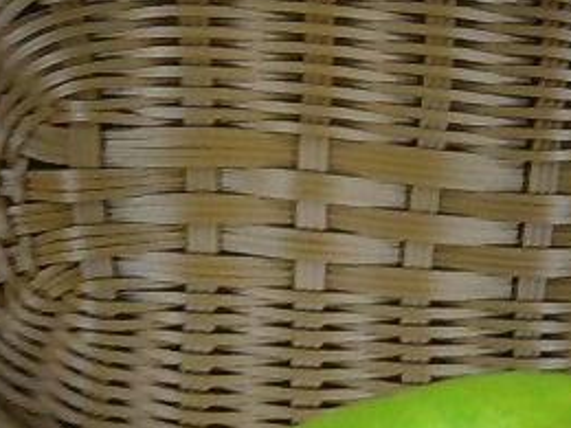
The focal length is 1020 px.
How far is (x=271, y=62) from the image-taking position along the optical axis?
28.8 centimetres

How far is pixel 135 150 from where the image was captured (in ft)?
0.96

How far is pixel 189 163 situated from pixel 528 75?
10.0cm

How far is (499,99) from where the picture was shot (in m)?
0.29

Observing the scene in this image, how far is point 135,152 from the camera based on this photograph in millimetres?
292

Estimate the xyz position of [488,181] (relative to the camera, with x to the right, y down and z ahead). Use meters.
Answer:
(0.059, -0.010, 0.292)

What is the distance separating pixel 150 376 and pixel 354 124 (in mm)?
93

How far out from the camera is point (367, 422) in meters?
0.16

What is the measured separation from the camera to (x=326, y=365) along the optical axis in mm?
300

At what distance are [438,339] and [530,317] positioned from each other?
29 mm

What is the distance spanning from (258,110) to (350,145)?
2.8 cm

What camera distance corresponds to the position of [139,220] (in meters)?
0.29

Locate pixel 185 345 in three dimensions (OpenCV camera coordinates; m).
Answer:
(-0.028, 0.038, 0.297)

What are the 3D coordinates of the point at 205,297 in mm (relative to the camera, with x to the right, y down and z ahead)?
(-23, 24, 296)

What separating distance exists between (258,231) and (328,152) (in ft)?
0.10

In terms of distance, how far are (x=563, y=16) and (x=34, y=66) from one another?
0.490 feet

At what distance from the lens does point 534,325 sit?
0.30 meters

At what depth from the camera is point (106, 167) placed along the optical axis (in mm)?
293
